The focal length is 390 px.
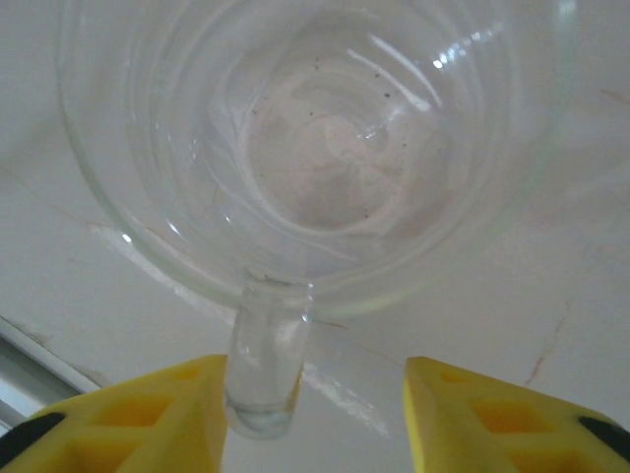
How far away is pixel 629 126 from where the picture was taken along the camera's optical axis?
144 millimetres

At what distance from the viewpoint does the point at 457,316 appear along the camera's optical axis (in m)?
0.154

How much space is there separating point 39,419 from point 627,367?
0.631 ft

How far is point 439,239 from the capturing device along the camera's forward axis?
15.2 cm

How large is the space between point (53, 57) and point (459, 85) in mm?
163

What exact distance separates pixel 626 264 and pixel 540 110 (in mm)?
68

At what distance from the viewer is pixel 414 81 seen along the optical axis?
14.8 cm

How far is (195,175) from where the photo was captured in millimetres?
156

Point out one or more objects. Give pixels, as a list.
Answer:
- glass cup (305, 147)

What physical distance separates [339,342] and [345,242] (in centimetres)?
4.1

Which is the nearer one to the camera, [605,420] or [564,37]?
[605,420]

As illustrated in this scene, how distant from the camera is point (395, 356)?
15.7cm

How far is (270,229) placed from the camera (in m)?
0.156

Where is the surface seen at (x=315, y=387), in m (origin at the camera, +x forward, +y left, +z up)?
(0.161, -0.001, -0.063)

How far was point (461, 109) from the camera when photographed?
148 mm

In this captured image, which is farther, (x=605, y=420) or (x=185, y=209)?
(x=185, y=209)

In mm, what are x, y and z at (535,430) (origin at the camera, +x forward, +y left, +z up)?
(65, -38, -33)
